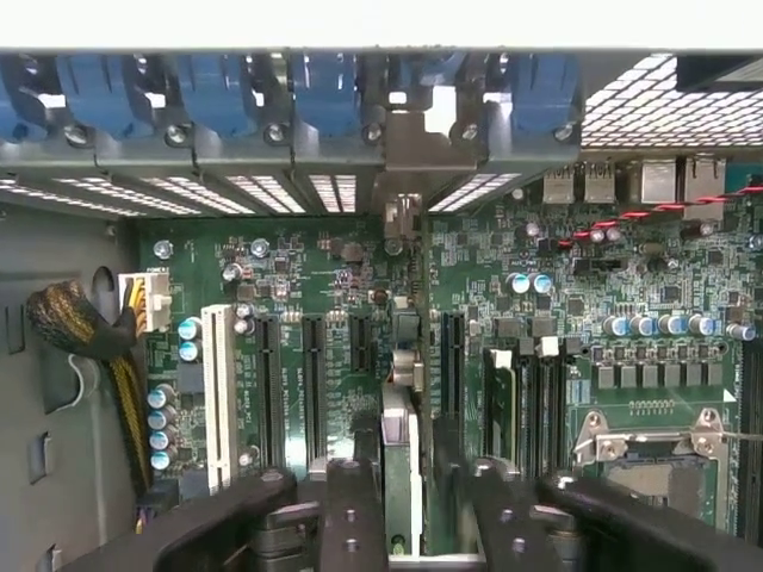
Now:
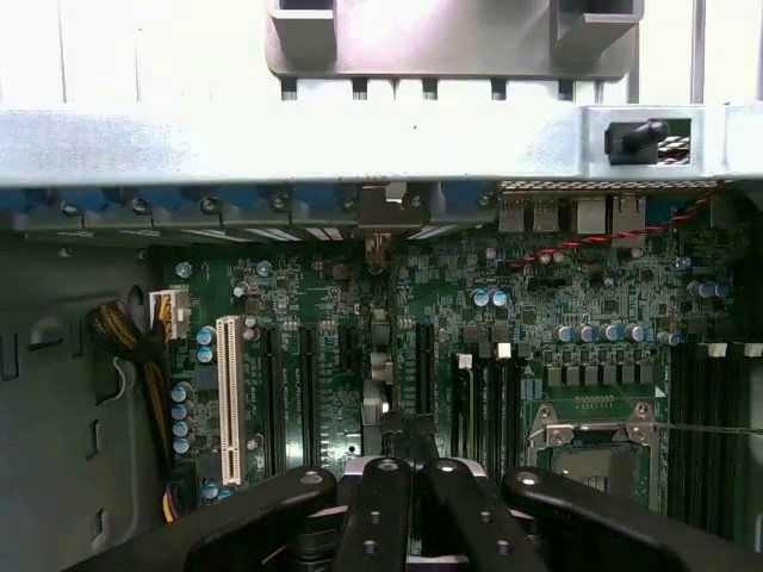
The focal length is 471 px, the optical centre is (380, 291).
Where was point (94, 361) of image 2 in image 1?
[42, 359]
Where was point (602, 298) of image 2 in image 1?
[662, 284]
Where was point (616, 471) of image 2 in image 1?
[678, 489]
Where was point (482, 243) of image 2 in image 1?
[520, 218]
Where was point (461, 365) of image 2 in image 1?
[499, 363]
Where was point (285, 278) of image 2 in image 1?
[285, 259]
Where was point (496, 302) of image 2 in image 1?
[538, 288]
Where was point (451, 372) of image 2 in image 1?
[483, 372]
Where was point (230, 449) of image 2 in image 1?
[219, 465]
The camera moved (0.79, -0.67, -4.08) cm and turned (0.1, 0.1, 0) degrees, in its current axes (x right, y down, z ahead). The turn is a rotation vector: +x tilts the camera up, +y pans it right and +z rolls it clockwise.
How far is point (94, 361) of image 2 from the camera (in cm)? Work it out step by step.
In image 1: (42, 359)
Lens distortion: small
Without the rotation = (42, 359) rotated by (-0.1, -0.1, 0) degrees = (41, 360)
Disparity in x = 41 - 94 = -53 px
Pixels from centre = 41 - 380 = -339 px
Depth = (focal length * move right - pixels from centre * move ahead) / disparity = (471 * 0.79 - (-339) * (-4.08)) / (-53) = (372.09 - 1383.12) / (-53) = -1011.03 / (-53) = 19.1 cm
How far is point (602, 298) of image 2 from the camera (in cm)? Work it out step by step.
In image 1: (662, 284)
Lens distortion: small
Without the rotation = (662, 284) rotated by (-0.1, -0.1, 0) degrees = (661, 285)
Disparity in x = 661 - 602 = 59 px
Pixels from centre = 661 - 380 = 281 px
Depth = (focal length * move right - pixels from centre * move ahead) / disparity = (471 * 0.79 - 281 * (-4.08)) / 59 = (372.09 - (-1146.48)) / 59 = 1518.57 / 59 = 25.7 cm
